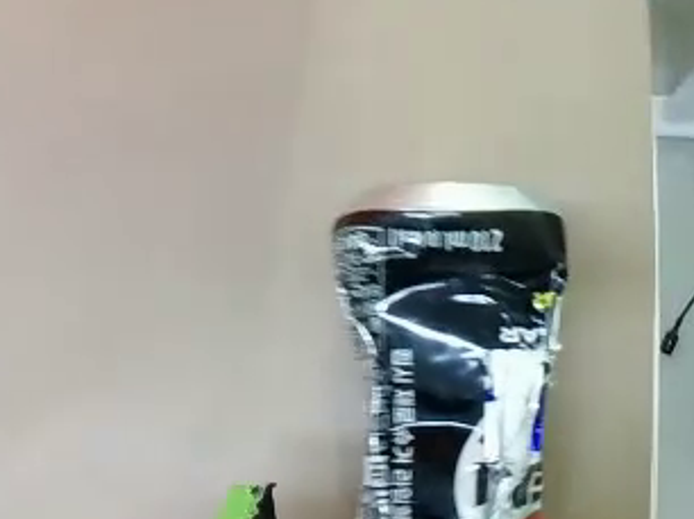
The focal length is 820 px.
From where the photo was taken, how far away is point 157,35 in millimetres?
220

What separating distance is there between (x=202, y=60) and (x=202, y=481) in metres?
0.11

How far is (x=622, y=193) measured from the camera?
0.656 feet

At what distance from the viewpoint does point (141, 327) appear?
20.8 cm

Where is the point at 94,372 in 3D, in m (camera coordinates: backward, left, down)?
(-0.207, 0.067, 0.029)

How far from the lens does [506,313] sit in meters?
0.15

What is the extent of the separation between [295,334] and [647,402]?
8.9 cm

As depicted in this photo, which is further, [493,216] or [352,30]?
[352,30]

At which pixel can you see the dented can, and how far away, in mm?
(441, 461), 154 mm

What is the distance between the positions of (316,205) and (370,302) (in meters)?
0.06

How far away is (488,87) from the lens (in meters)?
0.21

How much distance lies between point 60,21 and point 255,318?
0.11 m

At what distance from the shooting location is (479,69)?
0.21 m

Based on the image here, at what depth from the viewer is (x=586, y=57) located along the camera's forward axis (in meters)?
0.21

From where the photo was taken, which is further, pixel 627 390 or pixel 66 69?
pixel 66 69

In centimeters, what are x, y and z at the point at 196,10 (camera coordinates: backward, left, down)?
(-22.0, 4.4, -6.9)

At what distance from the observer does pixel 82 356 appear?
208 mm

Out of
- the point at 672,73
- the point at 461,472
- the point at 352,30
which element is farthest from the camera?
the point at 672,73
